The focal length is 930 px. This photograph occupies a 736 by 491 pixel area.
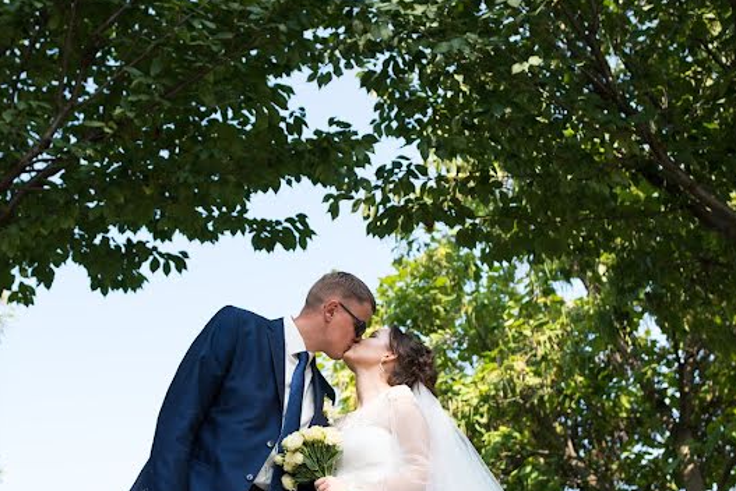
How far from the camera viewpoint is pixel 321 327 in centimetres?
456

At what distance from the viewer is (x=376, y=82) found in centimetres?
857

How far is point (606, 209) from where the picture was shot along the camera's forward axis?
9.35 metres

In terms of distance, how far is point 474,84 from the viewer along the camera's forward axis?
27.1 ft

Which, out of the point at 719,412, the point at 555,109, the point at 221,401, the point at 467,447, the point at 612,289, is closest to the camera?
the point at 221,401

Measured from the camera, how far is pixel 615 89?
8652mm

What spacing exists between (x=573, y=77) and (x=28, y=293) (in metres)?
5.63

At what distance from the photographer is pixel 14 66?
858cm

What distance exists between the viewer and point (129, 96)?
7.46m

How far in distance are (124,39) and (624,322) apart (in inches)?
432

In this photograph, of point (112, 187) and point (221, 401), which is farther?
point (112, 187)

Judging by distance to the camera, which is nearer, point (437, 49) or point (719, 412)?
point (437, 49)

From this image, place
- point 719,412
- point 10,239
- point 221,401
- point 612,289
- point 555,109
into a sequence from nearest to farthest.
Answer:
point 221,401
point 10,239
point 555,109
point 612,289
point 719,412

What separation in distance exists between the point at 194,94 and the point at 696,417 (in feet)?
42.2

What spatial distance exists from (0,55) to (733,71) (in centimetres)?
685

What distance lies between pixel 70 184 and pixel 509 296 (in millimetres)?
12966

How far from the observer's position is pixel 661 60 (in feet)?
31.3

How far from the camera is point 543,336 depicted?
57.9 ft

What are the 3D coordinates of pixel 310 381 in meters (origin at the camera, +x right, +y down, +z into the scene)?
(-0.29, 0.68, 4.64)

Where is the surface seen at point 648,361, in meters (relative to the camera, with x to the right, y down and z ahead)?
(5.19, 2.17, 17.56)

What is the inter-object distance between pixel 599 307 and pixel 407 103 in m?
7.59

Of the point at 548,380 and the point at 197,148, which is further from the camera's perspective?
the point at 548,380

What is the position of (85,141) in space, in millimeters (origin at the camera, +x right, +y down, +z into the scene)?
(-2311, -853, 7497)
